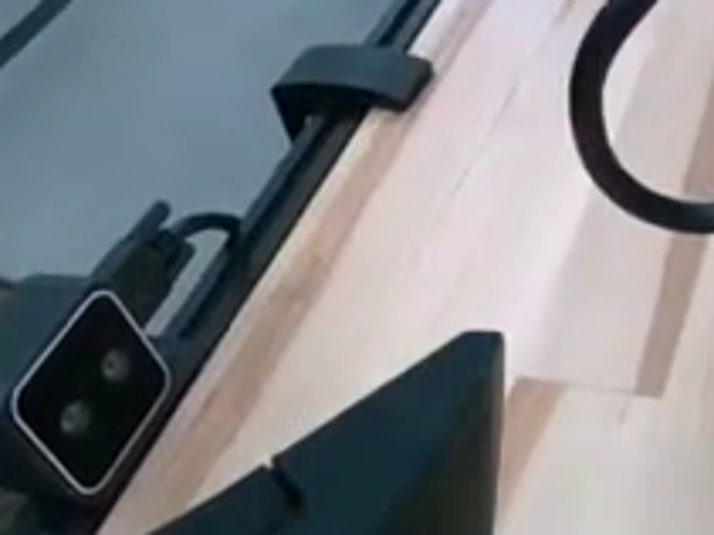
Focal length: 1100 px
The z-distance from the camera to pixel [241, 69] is 201.2 cm.
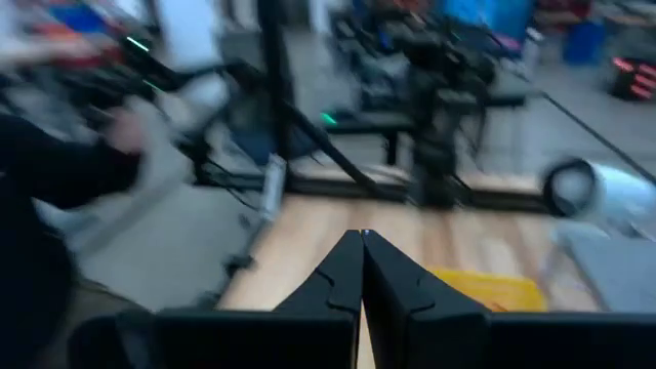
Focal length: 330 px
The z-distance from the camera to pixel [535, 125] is 357.2 cm.
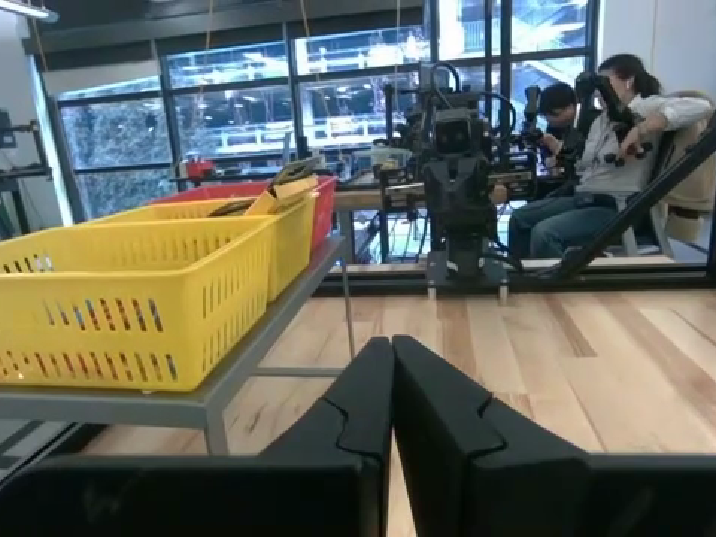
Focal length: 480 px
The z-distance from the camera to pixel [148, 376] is 19.6 cm.
